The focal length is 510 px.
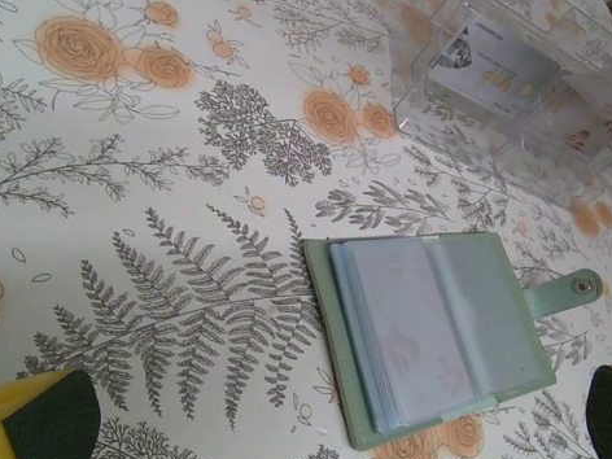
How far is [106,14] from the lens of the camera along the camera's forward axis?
0.268m

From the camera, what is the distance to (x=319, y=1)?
0.370 metres

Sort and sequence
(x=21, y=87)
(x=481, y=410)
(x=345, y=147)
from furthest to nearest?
(x=345, y=147), (x=481, y=410), (x=21, y=87)

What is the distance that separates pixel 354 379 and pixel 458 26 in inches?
9.52

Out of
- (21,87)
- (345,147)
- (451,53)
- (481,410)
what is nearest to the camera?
(21,87)

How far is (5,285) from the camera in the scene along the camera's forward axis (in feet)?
0.635

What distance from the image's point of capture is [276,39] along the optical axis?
32.8 cm

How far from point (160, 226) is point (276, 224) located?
0.199 ft

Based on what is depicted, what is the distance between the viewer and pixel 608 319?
1.260 feet

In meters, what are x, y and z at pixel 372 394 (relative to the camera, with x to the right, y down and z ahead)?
(0.032, 0.078, 0.241)

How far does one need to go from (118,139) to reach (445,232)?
206mm

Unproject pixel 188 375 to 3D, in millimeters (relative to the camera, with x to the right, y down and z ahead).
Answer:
(-48, 60, 213)

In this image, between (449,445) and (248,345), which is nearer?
(248,345)

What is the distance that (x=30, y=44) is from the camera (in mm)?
239

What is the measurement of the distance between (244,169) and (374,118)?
0.382 feet

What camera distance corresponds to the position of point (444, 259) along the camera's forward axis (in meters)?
0.305

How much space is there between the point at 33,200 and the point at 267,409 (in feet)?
0.431

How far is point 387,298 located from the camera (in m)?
0.267

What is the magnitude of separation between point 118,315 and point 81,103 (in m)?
0.104

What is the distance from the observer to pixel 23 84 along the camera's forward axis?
0.229 m

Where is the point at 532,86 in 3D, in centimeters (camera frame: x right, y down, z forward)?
(16.8, -10.6, 36.0)

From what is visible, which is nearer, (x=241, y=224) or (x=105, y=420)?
(x=105, y=420)

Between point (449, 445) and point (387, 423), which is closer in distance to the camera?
point (387, 423)
